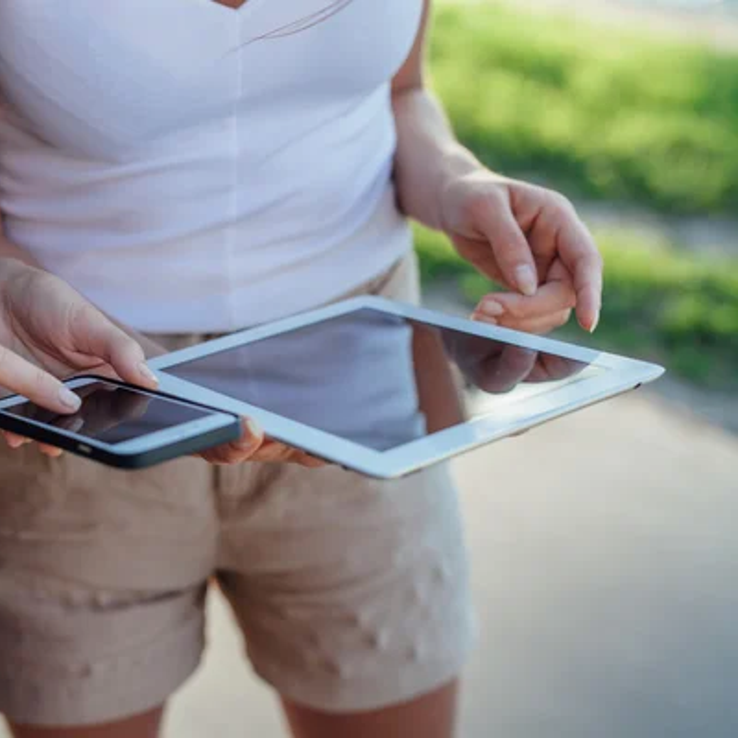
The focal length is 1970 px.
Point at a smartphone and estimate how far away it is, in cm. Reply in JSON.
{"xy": [119, 423], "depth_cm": 100.8}
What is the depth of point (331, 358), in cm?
114.7
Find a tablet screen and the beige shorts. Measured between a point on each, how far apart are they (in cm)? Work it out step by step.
Tablet screen: at (379, 375), depth ≈ 114.1 cm
Beige shorts: at (183, 534), depth ≈ 124.0 cm
Difference across the image ≈ 15.2 cm
Depth difference = 124.0 - 114.1 = 9.9 cm
Total distance = sqrt(difference across the image^2 + depth difference^2) = sqrt(15.2^2 + 9.9^2) = 18.1 cm
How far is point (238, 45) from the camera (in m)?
1.158
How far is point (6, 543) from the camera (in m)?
1.260
